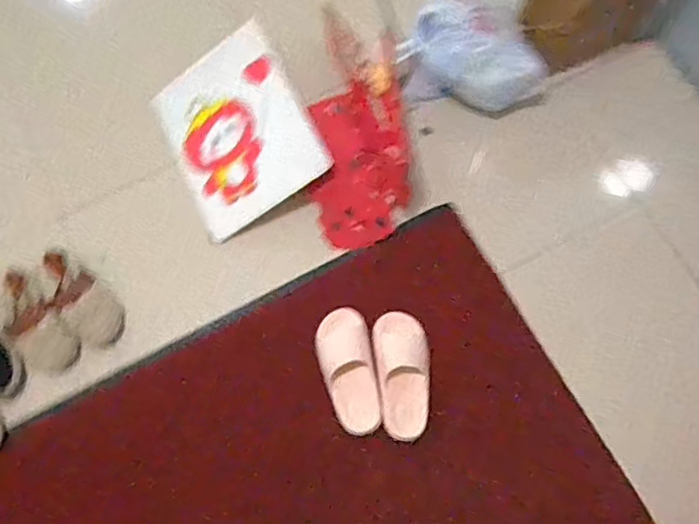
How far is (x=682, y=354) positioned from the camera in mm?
1348

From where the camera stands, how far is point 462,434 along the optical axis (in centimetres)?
117.5

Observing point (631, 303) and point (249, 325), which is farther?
point (631, 303)

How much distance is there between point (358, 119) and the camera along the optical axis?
1.233m

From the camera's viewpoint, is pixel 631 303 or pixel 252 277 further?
pixel 631 303

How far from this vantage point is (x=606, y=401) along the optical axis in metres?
1.422

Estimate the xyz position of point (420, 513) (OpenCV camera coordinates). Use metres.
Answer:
(0.136, 0.488, 1.129)

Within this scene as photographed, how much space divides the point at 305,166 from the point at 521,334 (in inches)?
22.82

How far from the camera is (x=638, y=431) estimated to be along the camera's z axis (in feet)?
4.505

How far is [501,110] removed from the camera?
4.409 feet

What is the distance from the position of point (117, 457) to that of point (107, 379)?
15.9 cm

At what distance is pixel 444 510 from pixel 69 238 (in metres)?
0.941

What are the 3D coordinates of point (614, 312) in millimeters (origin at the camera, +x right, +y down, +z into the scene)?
(634, 121, 1420)

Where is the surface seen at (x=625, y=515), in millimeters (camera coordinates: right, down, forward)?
(528, 486, 1136)

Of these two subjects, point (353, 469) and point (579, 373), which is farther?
point (579, 373)

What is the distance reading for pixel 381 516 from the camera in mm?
1119

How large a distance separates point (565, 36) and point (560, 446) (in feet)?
2.786

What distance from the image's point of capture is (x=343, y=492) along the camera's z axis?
3.714 ft

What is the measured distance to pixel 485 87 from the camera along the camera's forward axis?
1.321 metres

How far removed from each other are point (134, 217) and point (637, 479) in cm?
127.2

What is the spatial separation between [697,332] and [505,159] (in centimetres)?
57.4
